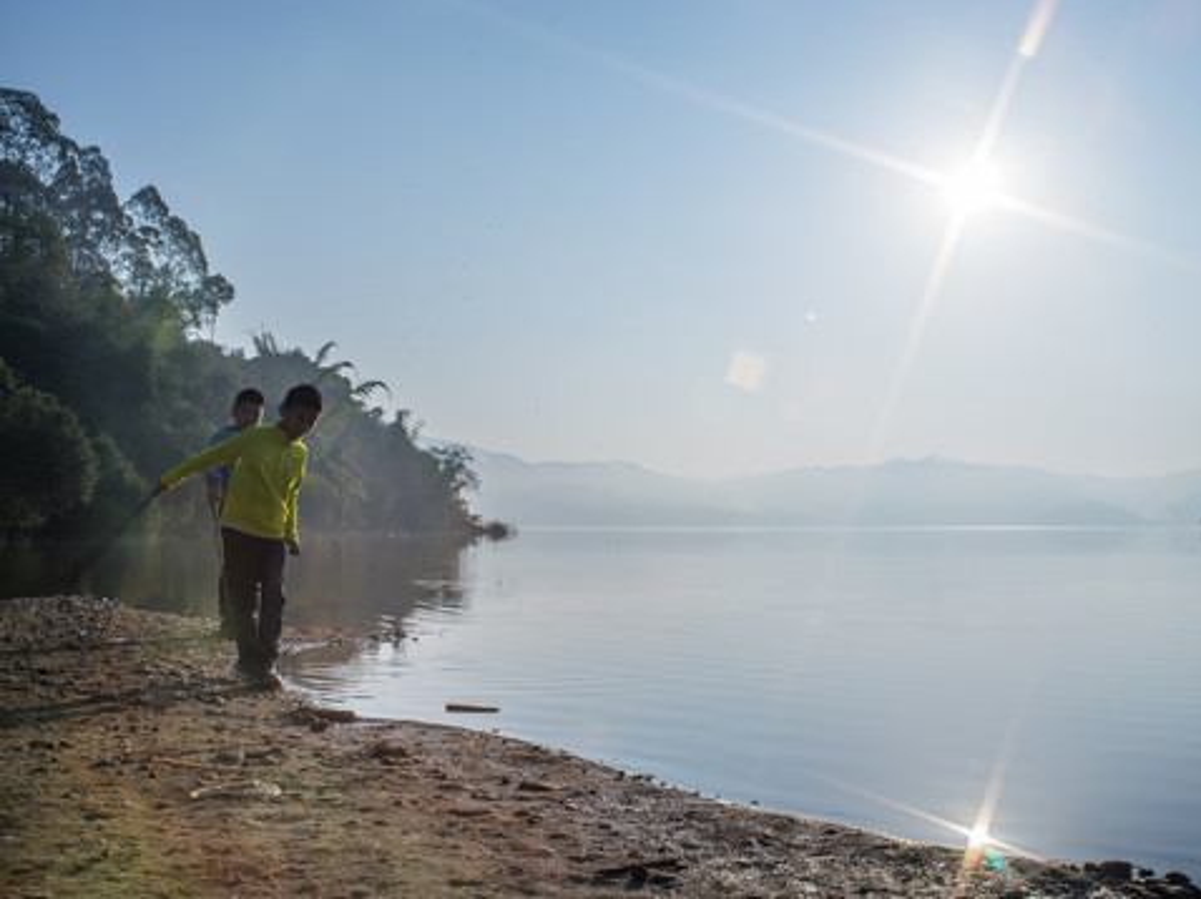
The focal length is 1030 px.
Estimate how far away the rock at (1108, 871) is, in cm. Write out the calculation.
Edge pixels: (1083, 870), (1134, 870)
Physical size ≈ 30.1 cm
Apparent size = 1134 - 1083 = 51 px
Distance from the camera = focal length · physical size / apparent size = 1030 · 30.1 / 51 = 607.9 cm
